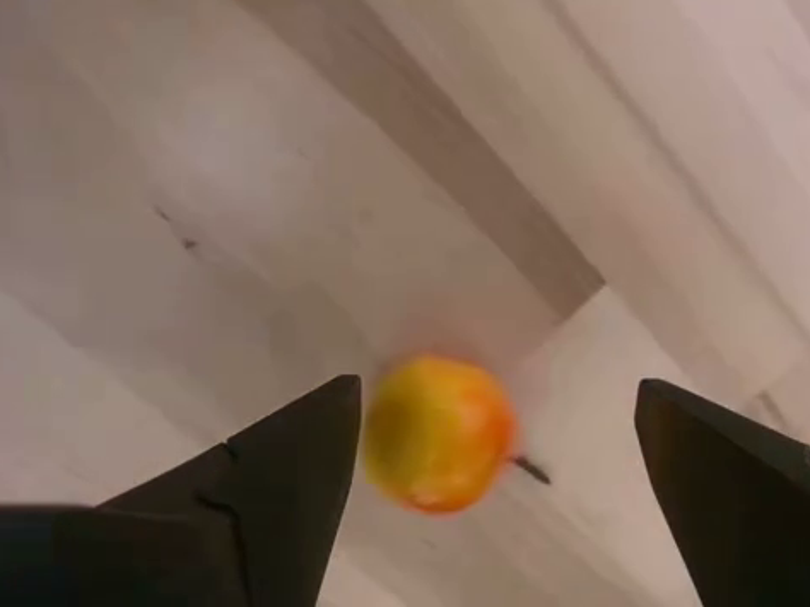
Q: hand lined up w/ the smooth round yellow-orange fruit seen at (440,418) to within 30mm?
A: Yes.
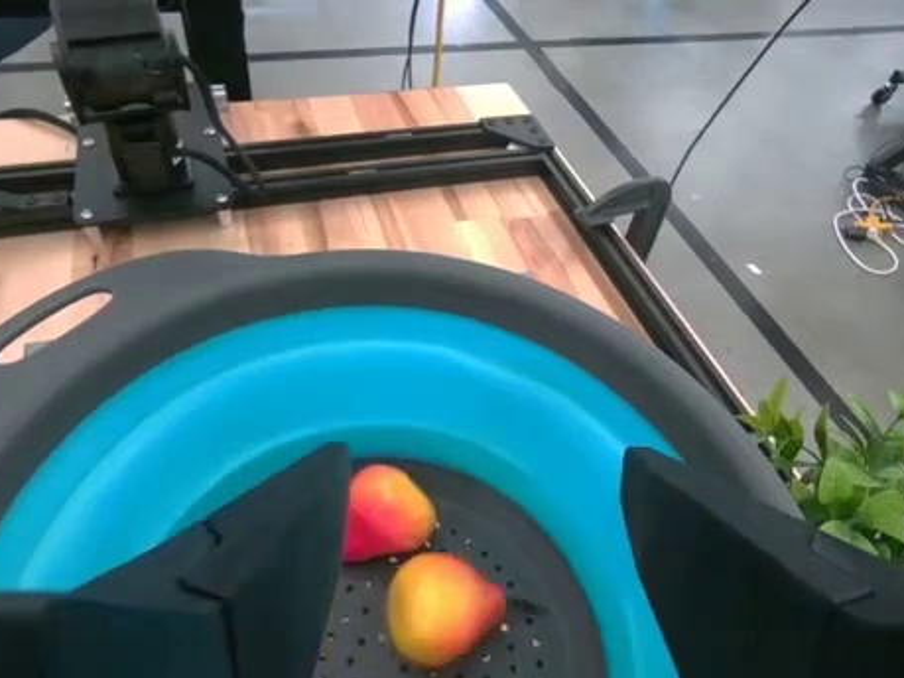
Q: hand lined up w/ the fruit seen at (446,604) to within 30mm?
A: No.
